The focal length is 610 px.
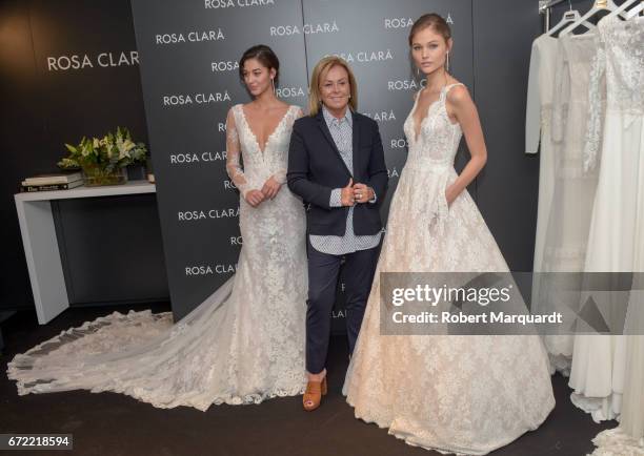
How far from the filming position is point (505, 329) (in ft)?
9.27

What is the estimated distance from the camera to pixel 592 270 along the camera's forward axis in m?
2.90

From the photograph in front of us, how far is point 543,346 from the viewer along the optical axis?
122 inches

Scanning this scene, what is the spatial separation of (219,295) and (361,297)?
104cm

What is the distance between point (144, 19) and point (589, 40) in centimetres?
256

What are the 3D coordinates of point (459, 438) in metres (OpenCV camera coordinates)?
(0.61, 0.94, 2.69)

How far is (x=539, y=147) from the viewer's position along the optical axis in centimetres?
383

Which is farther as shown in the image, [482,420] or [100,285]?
[100,285]

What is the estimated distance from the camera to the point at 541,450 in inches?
106

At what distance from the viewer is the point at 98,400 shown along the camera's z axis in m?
3.48

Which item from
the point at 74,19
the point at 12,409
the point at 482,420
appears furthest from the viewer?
the point at 74,19

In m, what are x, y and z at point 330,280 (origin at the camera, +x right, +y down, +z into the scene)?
(0.05, 0.27, 3.14)

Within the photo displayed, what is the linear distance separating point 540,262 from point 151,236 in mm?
3120

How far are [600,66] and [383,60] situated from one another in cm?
131

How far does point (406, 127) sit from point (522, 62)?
1.21 meters

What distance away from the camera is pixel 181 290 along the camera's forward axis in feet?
13.4

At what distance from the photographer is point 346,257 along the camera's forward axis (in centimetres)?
322

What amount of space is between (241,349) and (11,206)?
2.76m

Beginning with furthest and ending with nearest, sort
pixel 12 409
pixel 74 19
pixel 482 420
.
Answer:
pixel 74 19
pixel 12 409
pixel 482 420

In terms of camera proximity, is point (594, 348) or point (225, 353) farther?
point (225, 353)

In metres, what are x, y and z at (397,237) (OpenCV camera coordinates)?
(0.37, 0.05, 2.97)

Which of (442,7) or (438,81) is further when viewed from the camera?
(442,7)

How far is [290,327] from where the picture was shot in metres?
3.50
